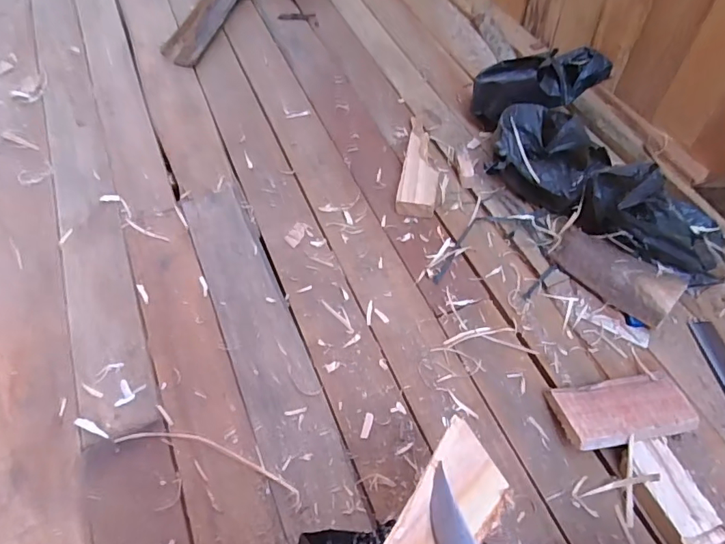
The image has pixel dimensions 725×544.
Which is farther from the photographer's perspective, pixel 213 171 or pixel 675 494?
pixel 213 171

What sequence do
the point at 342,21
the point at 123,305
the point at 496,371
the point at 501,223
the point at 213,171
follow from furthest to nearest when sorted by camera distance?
the point at 342,21 → the point at 213,171 → the point at 501,223 → the point at 123,305 → the point at 496,371

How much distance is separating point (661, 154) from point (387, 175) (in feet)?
1.46

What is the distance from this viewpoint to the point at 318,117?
36.14 inches

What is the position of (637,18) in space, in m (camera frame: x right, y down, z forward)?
(0.436, -0.401, 0.771)

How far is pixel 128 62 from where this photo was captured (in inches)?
39.54

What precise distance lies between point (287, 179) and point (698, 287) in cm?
63.7

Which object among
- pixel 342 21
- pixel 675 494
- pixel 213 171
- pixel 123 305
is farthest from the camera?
pixel 342 21

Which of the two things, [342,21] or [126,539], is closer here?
[126,539]

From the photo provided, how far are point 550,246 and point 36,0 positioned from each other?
1217mm

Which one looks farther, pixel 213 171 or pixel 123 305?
pixel 213 171

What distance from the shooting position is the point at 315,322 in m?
0.68

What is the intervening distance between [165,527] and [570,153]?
2.567ft

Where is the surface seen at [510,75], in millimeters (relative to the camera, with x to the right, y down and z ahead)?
(241, -319, 797)

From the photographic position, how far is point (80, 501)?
1.808 ft

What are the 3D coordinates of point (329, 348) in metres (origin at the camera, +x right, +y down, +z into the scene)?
(-0.043, 0.100, 0.654)

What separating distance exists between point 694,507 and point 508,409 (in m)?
0.21

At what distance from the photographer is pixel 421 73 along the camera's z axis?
99.6cm

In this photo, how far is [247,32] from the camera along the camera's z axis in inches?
42.00

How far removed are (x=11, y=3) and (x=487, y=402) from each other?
129.7 centimetres

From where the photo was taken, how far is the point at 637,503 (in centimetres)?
52.8

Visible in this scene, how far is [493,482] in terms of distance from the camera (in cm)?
41.7

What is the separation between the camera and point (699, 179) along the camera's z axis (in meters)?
0.76
